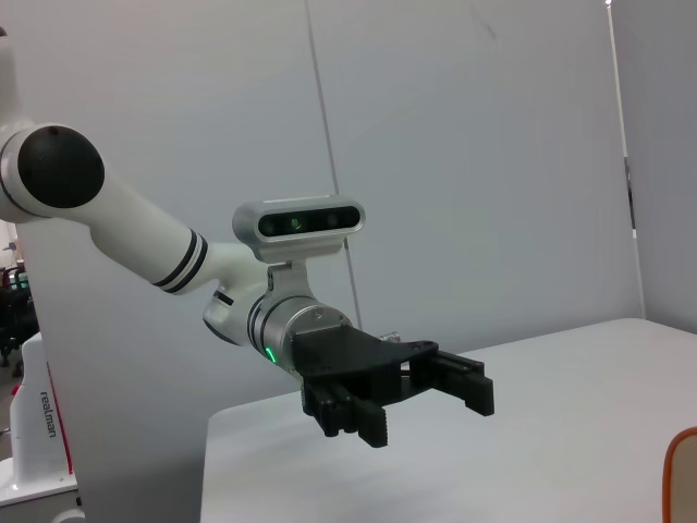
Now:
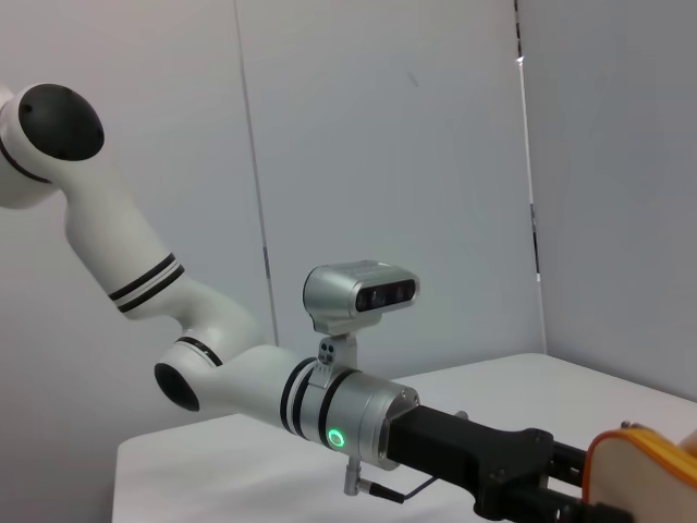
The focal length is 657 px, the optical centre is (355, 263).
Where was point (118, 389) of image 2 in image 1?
[206, 363]
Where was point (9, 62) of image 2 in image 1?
[83, 47]
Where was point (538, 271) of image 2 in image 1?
[634, 227]
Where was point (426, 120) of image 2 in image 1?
[505, 74]
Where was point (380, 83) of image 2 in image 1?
[454, 38]
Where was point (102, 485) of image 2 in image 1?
[197, 455]
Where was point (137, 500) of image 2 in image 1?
[228, 472]
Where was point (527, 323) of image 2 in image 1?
[622, 284]
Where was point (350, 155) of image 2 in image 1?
[424, 117]
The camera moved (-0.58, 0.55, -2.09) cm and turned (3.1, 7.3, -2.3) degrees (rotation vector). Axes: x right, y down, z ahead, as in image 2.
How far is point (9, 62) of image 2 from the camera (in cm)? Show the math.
In image 1: (83, 47)
Lens distortion: small
With the camera's turn undone = (83, 47) rotated by (-3.1, -7.3, 2.3) degrees = (-6, 61)
Parallax in x = -6 - 9 = -15 px
Pixels from centre = -6 - 355 = -361 px
Depth = (focal length * move right - pixels from centre * move ahead) / parallax = (657 * (-0.58) - (-361) * (-2.09)) / (-15) = (-381.06 - 754.49) / (-15) = -1135.55 / (-15) = 75.7 cm
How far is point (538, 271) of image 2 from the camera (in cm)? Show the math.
In image 1: (634, 227)
Lens distortion: small
With the camera's turn undone = (634, 227) rotated by (-3.1, -7.3, 2.3) degrees = (540, 273)
Parallax in x = 540 - 538 = 2 px, too small to triangulate
Depth: about 99.8 cm
